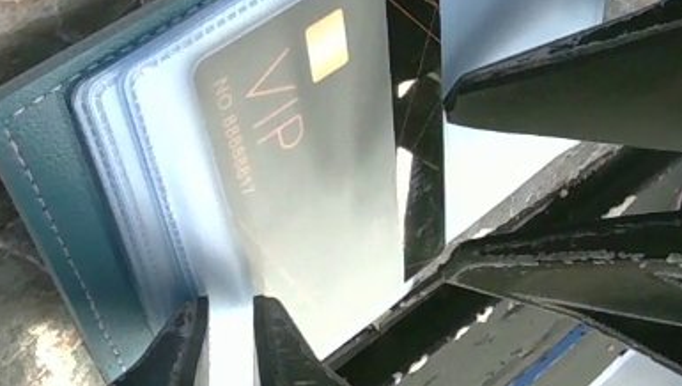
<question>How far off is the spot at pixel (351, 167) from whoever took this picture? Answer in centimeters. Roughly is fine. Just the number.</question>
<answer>15</answer>
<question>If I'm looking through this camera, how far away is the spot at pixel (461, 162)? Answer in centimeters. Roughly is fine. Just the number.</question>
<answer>19</answer>
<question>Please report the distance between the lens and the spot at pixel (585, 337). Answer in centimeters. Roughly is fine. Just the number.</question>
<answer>34</answer>
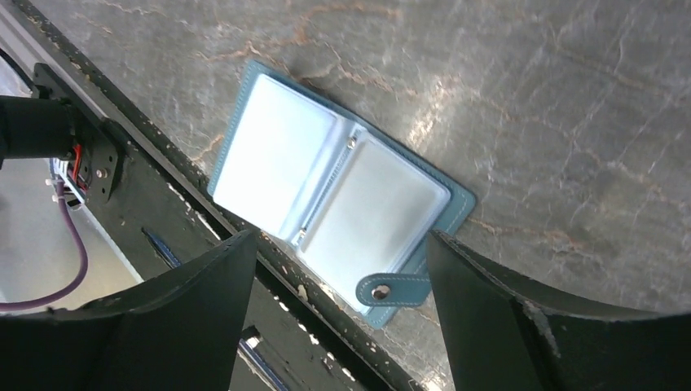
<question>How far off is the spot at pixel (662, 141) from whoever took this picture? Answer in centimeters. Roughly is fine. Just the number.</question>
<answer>14</answer>
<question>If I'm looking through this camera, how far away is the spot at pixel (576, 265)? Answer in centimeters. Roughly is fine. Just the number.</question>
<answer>16</answer>
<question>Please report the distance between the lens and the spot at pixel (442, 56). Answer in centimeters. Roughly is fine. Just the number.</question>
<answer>18</answer>
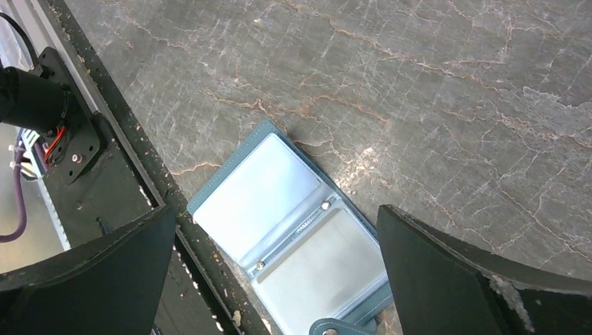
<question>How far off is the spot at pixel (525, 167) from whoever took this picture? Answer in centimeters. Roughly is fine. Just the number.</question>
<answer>22</answer>
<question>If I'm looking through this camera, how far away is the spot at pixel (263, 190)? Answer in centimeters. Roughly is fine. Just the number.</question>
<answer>26</answer>
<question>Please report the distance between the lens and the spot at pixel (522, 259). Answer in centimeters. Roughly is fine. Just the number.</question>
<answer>21</answer>
